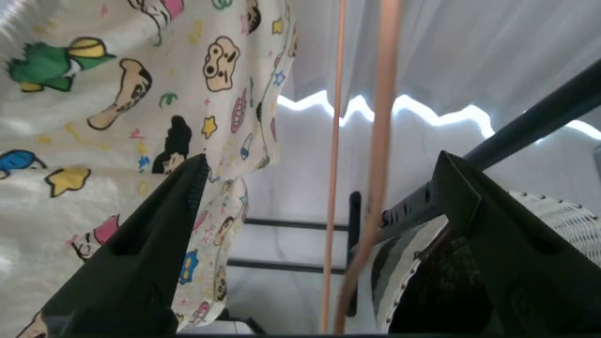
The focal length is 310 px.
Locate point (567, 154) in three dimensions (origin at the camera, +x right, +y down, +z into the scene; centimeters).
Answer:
(101.9, -5.1, 112.8)

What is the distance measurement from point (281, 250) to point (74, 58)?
93.3 centimetres

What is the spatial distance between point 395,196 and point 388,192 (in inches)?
1.22

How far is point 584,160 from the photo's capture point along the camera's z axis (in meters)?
1.12

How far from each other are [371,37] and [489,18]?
0.977 feet

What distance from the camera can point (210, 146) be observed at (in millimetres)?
299

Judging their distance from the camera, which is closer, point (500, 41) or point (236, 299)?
point (500, 41)

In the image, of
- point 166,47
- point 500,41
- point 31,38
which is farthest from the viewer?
point 500,41

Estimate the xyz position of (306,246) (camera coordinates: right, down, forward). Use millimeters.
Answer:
(29, 263, 1024)

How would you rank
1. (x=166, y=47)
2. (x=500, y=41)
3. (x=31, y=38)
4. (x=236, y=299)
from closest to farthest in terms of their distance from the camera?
(x=31, y=38)
(x=166, y=47)
(x=500, y=41)
(x=236, y=299)

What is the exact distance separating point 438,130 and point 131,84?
1.16m

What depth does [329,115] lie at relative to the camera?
3.807 ft

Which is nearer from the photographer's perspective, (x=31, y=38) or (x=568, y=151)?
(x=31, y=38)

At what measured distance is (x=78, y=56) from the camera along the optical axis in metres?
0.15

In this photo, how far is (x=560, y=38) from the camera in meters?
0.79

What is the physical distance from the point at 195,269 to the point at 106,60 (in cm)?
28.1

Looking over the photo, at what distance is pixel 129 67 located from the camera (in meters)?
0.18

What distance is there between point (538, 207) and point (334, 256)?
1.902 ft

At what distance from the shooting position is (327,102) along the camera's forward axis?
1.17 m

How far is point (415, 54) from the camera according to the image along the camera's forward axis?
0.90 meters

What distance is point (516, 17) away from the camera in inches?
29.60

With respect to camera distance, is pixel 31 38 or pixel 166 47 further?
pixel 166 47

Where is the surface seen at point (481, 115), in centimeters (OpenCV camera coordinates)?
(69.7, -20.2, 114.5)
